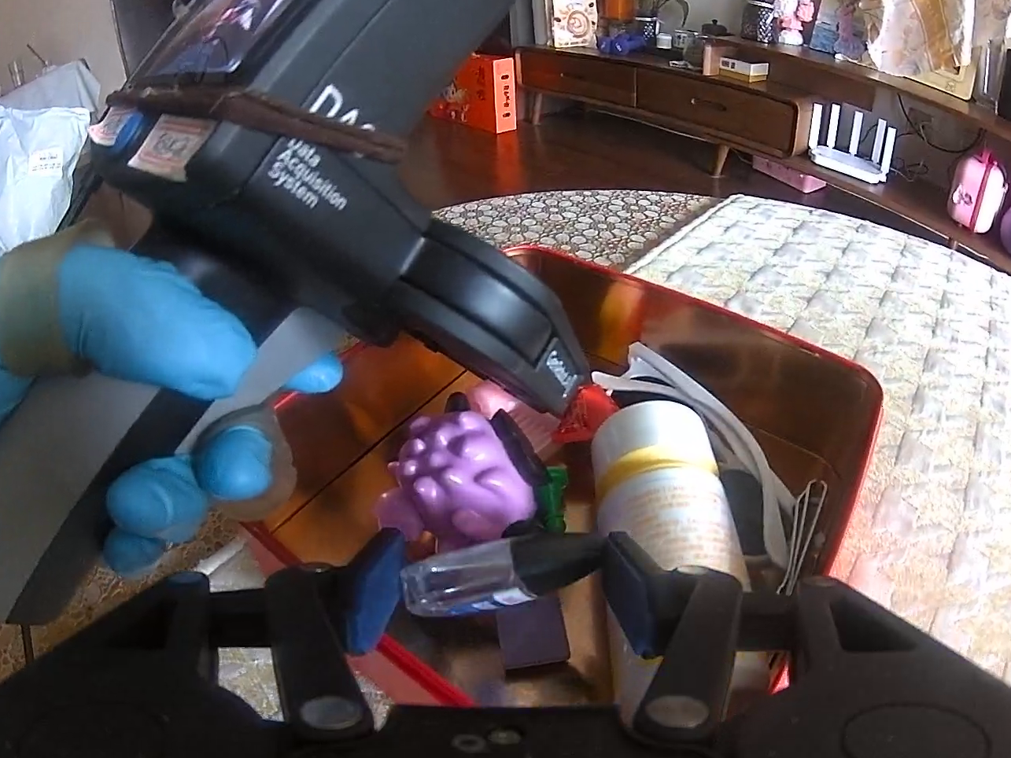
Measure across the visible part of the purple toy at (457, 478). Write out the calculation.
True size ≈ 4.9 cm
Edges: (380, 498), (515, 464)
Size in the image = sqrt((515 - 380)^2 + (498 - 464)^2) = 139 px
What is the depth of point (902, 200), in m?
1.271
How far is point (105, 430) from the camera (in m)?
0.100
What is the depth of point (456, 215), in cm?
45.9
